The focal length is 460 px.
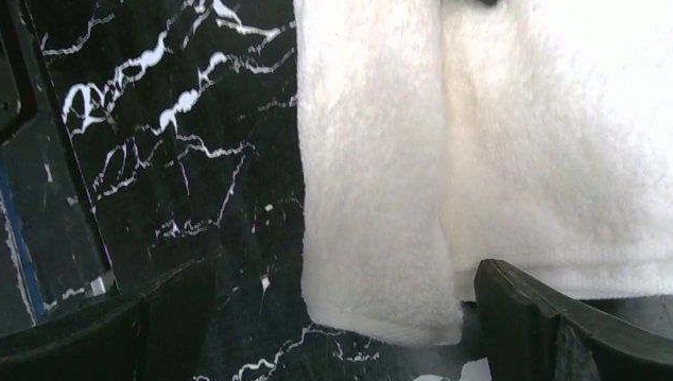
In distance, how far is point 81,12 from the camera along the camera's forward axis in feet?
0.895

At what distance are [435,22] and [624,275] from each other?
9.7 centimetres

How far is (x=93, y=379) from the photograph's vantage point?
3.26 inches

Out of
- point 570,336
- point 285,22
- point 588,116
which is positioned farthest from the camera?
point 285,22

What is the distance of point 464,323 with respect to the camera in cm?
16.7

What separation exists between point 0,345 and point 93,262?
0.209 metres

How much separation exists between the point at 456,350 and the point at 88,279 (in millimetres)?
218

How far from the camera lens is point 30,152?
0.301 meters

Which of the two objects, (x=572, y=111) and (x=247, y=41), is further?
(x=247, y=41)

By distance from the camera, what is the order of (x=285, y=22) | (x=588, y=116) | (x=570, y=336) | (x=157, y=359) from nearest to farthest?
(x=570, y=336), (x=157, y=359), (x=588, y=116), (x=285, y=22)

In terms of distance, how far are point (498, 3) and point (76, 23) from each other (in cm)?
23.8

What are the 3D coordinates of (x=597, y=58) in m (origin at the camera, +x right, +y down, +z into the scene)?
(0.077, -0.039, 0.132)

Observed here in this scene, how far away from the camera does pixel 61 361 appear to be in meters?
0.074

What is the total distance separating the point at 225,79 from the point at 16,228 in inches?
7.60

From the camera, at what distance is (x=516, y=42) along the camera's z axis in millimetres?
144

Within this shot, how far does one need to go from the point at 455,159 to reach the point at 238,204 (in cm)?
10.9

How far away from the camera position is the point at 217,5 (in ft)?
0.734

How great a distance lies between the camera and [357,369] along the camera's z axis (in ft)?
0.619

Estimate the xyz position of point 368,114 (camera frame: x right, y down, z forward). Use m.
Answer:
(0.010, -0.023, 0.141)

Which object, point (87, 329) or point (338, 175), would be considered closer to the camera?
point (87, 329)

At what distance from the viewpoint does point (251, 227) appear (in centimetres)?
21.5

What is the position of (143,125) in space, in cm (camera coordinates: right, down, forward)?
(-10.0, -3.3, 24.9)
